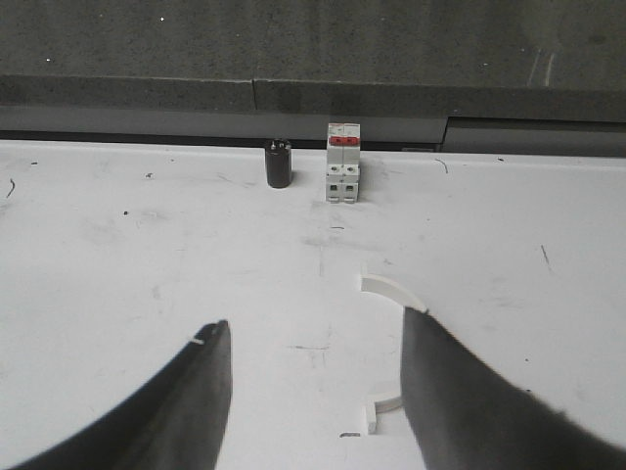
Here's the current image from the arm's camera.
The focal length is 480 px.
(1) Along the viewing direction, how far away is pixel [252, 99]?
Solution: ~549 mm.
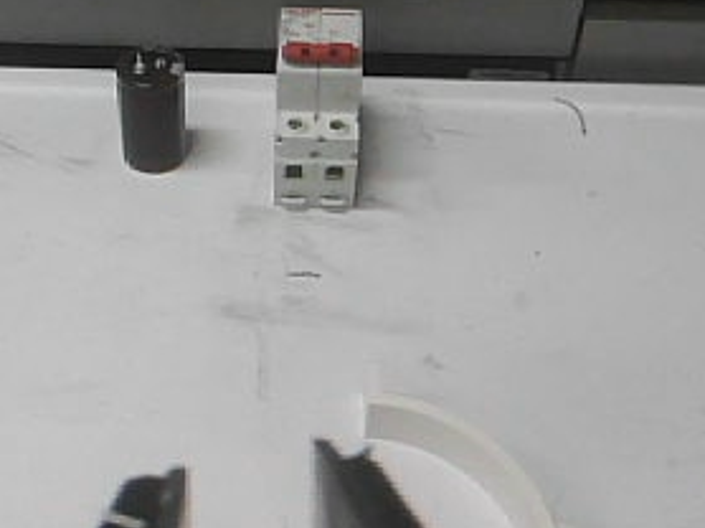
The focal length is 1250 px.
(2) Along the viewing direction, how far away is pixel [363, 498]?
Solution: ~104 mm.
